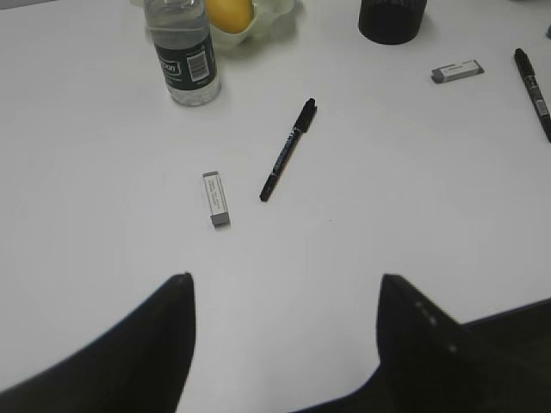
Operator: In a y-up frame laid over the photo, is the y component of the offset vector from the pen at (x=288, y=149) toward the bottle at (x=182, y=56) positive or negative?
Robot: Positive.
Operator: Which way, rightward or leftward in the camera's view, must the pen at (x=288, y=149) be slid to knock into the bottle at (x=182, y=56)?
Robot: Leftward.
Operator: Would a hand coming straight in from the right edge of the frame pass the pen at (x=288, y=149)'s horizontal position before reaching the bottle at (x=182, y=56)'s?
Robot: Yes.
